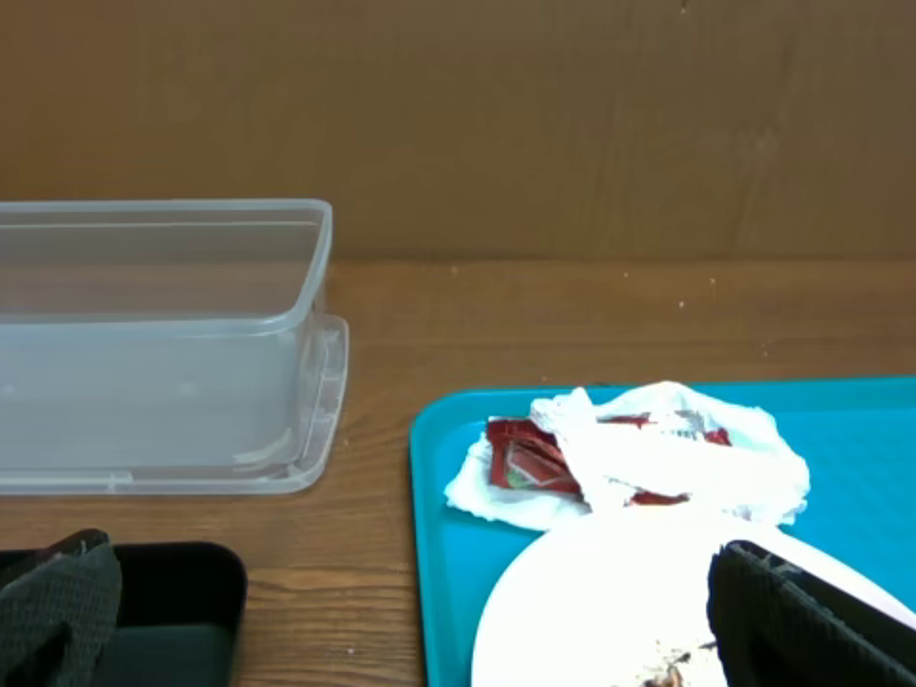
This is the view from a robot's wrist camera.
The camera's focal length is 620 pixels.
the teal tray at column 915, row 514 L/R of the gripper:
right
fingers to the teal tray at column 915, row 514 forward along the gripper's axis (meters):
0.18
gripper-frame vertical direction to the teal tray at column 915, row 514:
down
